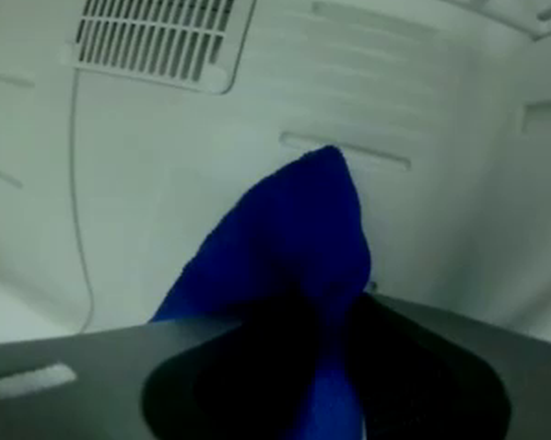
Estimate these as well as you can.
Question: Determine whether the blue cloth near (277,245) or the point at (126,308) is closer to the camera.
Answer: The blue cloth near (277,245) is closest.

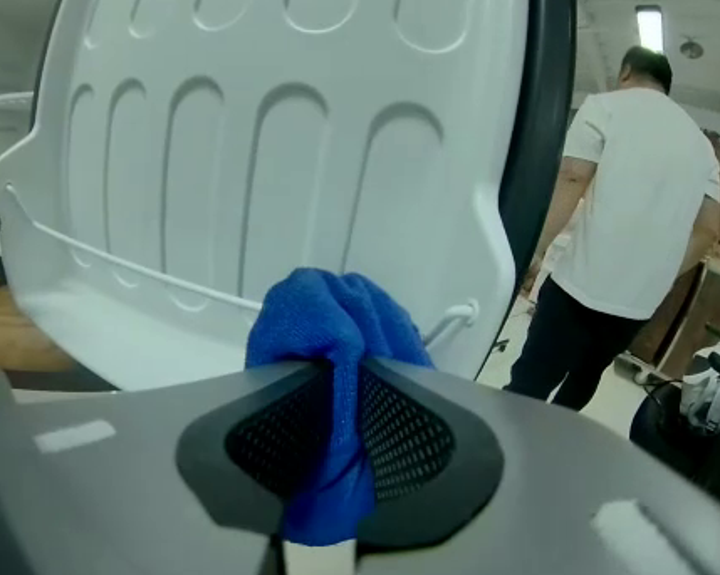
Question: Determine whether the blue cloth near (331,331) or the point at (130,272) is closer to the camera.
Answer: The blue cloth near (331,331) is closest.

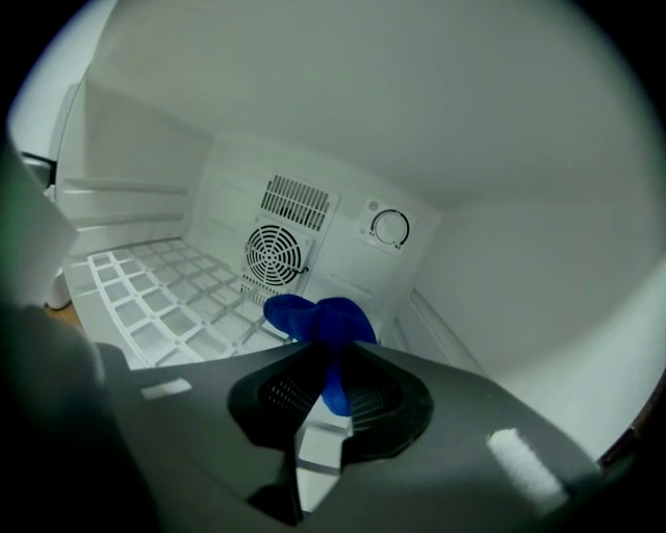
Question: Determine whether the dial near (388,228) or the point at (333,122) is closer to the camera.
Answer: The point at (333,122) is closest.

